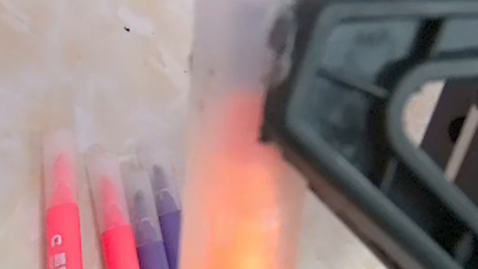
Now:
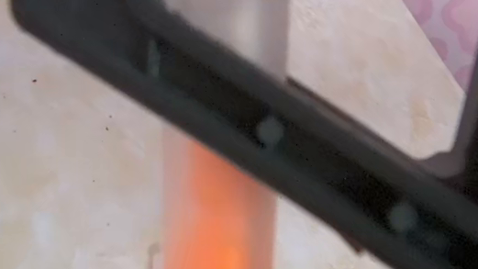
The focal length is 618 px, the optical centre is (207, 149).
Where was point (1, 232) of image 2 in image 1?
out of view
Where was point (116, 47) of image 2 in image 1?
moved
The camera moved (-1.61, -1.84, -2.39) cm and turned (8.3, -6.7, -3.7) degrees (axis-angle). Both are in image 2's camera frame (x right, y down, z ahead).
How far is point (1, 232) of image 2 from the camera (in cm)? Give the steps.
Match in image 1: out of view, so can't triangulate
Depth ≈ 28.3 cm
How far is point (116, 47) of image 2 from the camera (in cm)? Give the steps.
Match in image 1: it moved, so can't triangulate
Depth ≈ 7.0 cm
